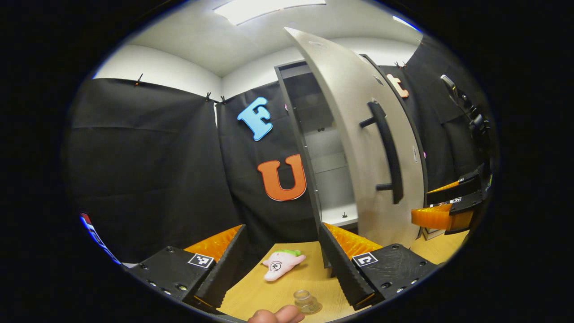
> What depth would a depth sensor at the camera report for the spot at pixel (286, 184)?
87.3 cm
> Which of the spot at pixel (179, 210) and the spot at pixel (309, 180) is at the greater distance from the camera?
the spot at pixel (179, 210)
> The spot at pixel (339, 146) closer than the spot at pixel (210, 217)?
yes
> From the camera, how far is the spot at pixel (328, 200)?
63.5 cm
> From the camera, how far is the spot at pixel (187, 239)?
56.8 cm
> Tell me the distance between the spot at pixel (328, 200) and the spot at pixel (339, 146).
29.4 cm
